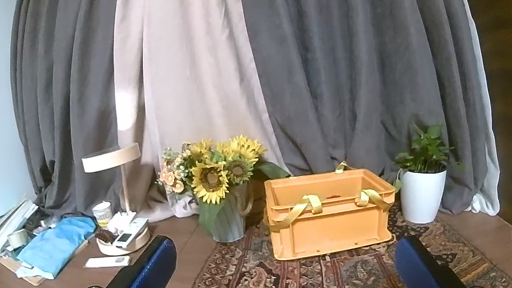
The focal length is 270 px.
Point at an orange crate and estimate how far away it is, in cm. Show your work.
Position in the image: (345, 225)
Edges: (266, 221), (391, 204)
Apparent size = sqrt((391 - 266)^2 + (221 - 204)^2) = 126 px
Physical size ≈ 28.6 cm
Distance = focal length * physical size / apparent size = 270 * 28.6 / 126 = 61.3 cm
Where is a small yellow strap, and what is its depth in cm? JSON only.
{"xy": [311, 200], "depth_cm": 55.4}
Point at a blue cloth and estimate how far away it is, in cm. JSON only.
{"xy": [68, 233], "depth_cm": 64.2}
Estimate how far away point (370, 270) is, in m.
0.522
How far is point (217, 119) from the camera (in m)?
0.788
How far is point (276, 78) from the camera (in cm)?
76.5
